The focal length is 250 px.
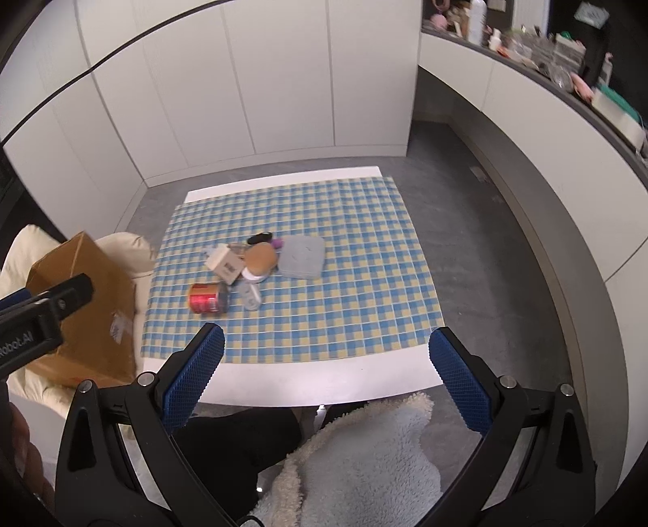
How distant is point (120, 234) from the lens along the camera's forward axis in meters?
0.473

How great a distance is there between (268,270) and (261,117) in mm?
1083

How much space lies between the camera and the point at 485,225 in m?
1.087

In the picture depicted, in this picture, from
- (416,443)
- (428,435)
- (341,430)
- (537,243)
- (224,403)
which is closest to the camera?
(416,443)

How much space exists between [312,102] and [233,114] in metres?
0.431

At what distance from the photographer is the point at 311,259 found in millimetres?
453

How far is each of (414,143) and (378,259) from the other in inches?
54.45

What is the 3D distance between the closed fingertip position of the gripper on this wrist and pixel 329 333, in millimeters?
286

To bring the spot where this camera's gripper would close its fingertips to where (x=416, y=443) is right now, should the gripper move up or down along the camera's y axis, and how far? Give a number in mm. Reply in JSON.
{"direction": "down", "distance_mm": 216}

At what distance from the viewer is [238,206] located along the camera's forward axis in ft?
1.908

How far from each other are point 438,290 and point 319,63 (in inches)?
45.54

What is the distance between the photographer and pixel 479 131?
1336 millimetres

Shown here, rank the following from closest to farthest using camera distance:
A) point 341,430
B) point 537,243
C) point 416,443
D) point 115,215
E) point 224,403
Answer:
point 416,443 < point 224,403 < point 341,430 < point 537,243 < point 115,215

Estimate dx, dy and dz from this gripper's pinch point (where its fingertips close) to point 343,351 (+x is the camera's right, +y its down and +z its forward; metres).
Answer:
(0.028, 0.115, 0.252)

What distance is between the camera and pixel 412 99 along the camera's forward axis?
3.579 feet

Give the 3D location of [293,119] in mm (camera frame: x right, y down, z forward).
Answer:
(-170, -736, 1199)

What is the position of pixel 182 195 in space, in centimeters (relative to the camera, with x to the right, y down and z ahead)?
(-89.7, -38.4, 135.0)

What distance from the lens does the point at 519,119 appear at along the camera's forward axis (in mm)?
415

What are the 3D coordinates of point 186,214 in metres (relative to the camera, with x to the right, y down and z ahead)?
(-0.370, -0.113, 0.586)

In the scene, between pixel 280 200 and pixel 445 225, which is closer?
pixel 280 200

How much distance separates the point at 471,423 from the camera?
0.061m

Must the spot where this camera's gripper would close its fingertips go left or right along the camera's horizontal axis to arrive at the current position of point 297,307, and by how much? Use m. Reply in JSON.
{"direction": "left", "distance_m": 0.050}

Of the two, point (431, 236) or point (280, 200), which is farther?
point (431, 236)

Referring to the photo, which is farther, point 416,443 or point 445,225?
point 445,225

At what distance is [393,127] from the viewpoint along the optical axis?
1251 millimetres

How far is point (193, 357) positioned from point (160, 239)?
1383mm

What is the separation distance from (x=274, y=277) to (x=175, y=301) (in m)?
0.220
